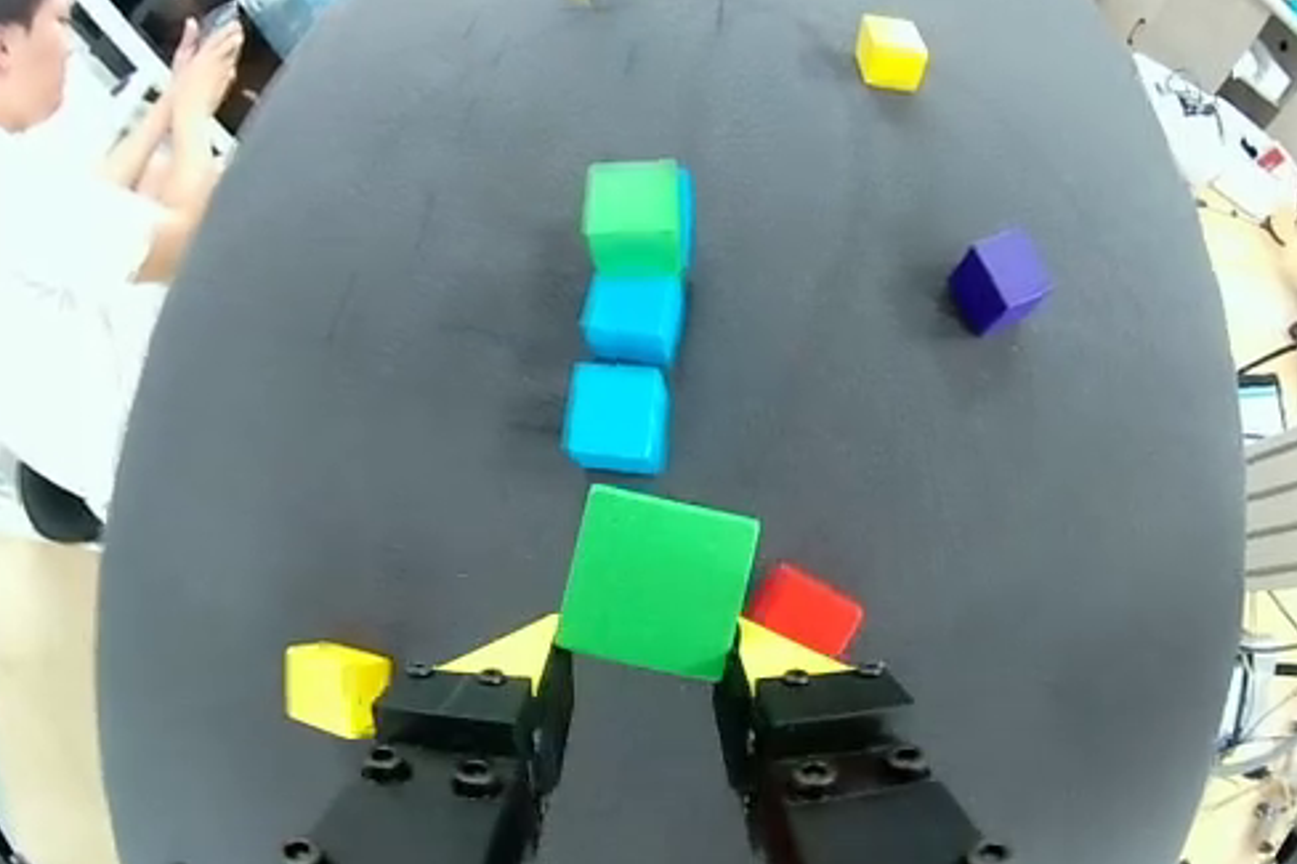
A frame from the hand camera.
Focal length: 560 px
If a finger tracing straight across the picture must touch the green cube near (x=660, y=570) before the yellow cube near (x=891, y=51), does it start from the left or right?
left
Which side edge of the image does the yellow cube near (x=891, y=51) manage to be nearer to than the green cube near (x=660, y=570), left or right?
right
